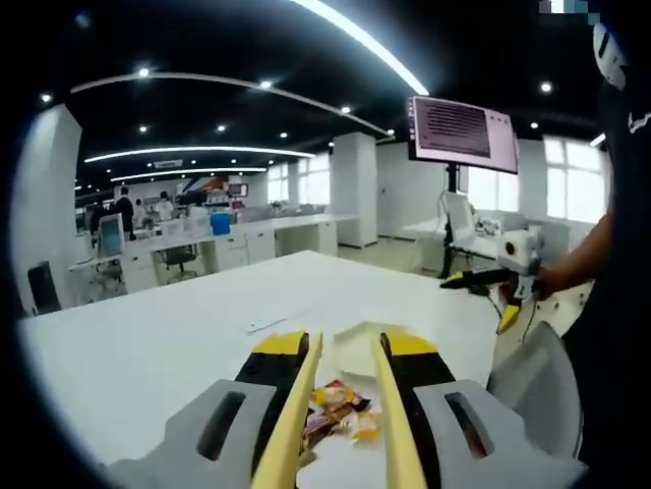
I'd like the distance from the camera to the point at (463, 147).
The camera is 81.6 centimeters from the point at (463, 147).

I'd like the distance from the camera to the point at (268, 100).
The camera is 299.2 centimeters from the point at (268, 100).

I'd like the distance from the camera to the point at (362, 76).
The camera is 247.1 centimeters from the point at (362, 76).

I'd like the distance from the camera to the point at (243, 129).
The camera is 400.3 centimeters from the point at (243, 129).

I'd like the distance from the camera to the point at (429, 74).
The camera is 217.9 centimeters from the point at (429, 74).

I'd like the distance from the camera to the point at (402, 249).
The camera is 452.1 centimeters from the point at (402, 249).

